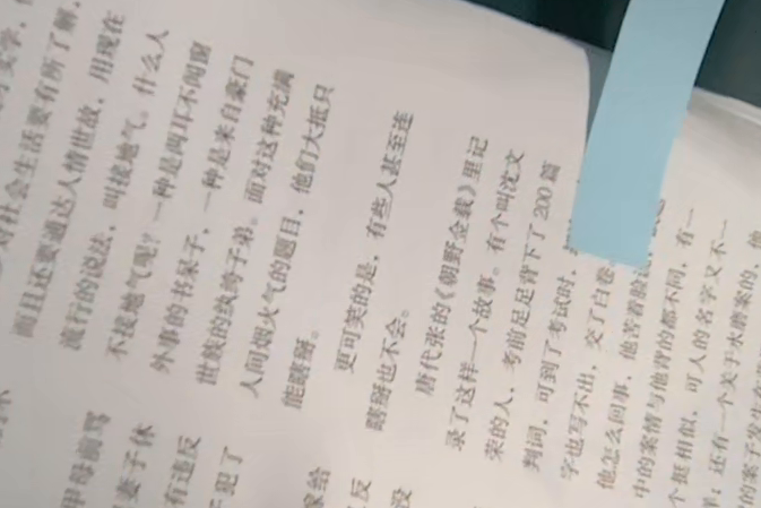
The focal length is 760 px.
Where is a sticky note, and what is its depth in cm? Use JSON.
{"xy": [622, 175], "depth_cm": 16.6}
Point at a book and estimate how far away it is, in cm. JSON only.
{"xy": [71, 412], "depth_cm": 14.2}
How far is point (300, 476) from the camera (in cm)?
15.1
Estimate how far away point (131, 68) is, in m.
0.146
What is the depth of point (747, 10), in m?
0.184
